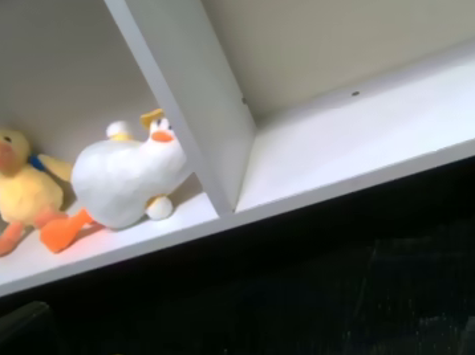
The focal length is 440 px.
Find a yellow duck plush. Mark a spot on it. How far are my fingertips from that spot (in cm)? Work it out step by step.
Where the fingertips would meet: at (265, 315), depth ~ 9.9 cm
Yellow duck plush: at (20, 188), depth ~ 45.6 cm
Ahead = object depth - fingertip depth = 45.6 - 9.9 = 35.7 cm
Right of the fingertips ~ -25.7 cm
Down from the fingertips ~ -2.3 cm
Distance = sqrt(ahead**2 + right**2 + down**2) = sqrt(35.7**2 + (-25.7)**2 + (-2.3)**2) = 44.0 cm
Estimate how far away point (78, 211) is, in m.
0.414
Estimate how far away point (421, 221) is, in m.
0.378
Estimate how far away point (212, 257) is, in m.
0.459
